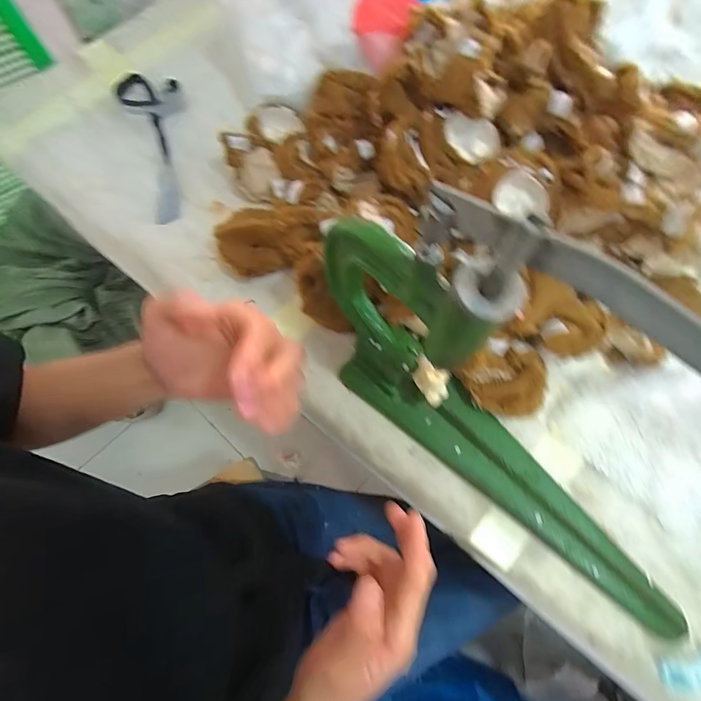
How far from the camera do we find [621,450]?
1.229 ft

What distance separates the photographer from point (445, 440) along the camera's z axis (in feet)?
1.232

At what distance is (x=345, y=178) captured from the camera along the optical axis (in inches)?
17.79

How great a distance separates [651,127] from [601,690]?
1.083m

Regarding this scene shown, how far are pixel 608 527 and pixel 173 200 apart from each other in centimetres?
60.4

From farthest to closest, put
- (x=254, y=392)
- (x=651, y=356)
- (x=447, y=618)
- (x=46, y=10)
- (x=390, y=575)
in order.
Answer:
(x=46, y=10), (x=447, y=618), (x=651, y=356), (x=390, y=575), (x=254, y=392)

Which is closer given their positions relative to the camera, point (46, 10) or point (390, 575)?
point (390, 575)

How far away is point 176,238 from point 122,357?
0.200 meters

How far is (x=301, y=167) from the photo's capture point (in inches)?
18.66

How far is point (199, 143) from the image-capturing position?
0.540 metres

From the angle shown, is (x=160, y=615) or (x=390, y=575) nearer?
(x=390, y=575)

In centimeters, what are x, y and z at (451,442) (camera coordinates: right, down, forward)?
(10.2, 9.3, 37.4)

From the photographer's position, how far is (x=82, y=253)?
3.862ft

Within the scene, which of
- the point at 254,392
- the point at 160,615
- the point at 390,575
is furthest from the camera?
the point at 160,615

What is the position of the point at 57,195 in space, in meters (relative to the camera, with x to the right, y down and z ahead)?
(-0.343, -0.179, 0.493)

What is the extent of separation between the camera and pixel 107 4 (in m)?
0.802

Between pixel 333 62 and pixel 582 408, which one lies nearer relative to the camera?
pixel 582 408

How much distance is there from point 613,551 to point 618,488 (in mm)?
63

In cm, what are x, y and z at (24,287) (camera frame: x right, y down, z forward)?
(-84.5, -15.7, 107.6)

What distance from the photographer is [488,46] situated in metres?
0.375

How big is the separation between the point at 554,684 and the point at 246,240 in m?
1.074

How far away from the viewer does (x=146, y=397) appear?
33.5 cm

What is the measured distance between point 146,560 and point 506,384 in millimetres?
375
